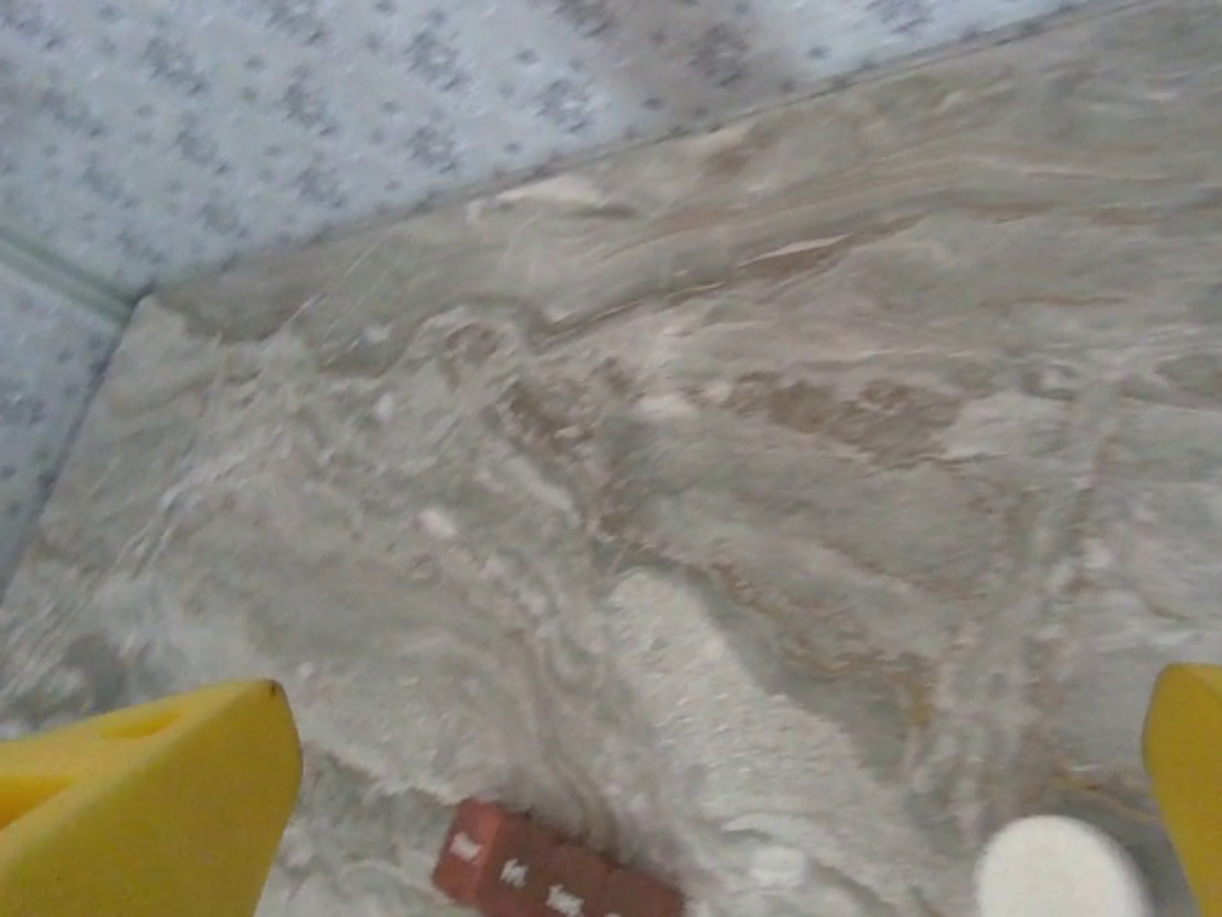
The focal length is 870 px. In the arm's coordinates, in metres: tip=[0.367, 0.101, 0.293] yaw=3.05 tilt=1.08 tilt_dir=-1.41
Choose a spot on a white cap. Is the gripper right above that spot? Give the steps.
White cap: pixel (1050, 867)
Where the gripper would land: (1020, 849)
Error right in the picture: about 0.007 m
Error up in the picture: about -0.004 m
Picture right, in the arm's axes = (cos(yaw), sin(yaw)) = (cos(3.05), sin(3.05)) = (-0.996, 0.091)
Picture up, in the arm's axes = (-sin(yaw), cos(yaw)) = (-0.091, -0.996)
Move = error right * picture right + error up * picture up = 0.007 * (-0.996, 0.091) + (-0.004) * (-0.091, -0.996) = (-0.007, 0.005) m
Goal = tip + move = (0.367, 0.101) + (-0.007, 0.005) = (0.360, 0.106) m
Length of the move = sqrt((-0.007)^2 + 0.005^2) = 0.009 m
Lined up (within 0.02 m)? 0.009 < 0.02, so yes
